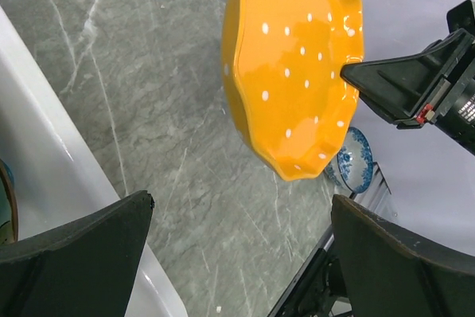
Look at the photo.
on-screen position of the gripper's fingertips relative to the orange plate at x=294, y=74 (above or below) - below
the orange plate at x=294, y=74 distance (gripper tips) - 15 cm
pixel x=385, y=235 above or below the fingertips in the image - below
